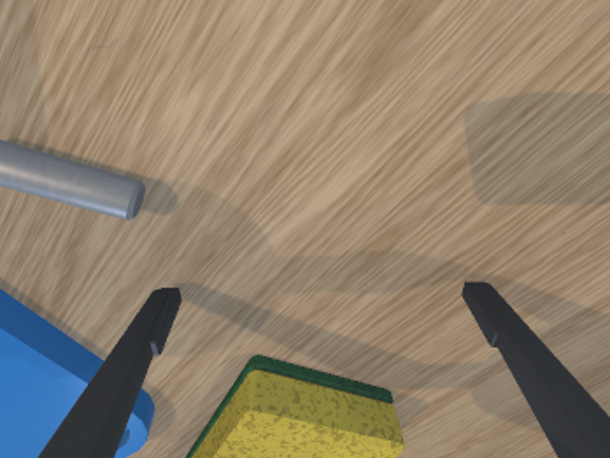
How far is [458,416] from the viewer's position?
0.632 feet

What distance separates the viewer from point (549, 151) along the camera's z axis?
10.6 centimetres

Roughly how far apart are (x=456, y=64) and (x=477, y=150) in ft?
0.090

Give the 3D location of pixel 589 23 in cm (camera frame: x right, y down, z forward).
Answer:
(7.3, -5.3, 8.5)

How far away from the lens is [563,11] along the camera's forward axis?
3.29 inches

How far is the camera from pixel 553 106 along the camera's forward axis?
0.097m

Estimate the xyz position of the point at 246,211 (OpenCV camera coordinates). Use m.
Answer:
(-0.019, -0.006, 0.113)

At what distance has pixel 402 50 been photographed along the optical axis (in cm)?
8.7

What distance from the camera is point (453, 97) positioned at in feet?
0.311

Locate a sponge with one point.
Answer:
(283, 451)

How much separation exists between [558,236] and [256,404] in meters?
0.127

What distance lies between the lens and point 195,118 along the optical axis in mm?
95

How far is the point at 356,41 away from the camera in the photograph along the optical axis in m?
0.085

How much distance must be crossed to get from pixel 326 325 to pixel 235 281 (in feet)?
0.142
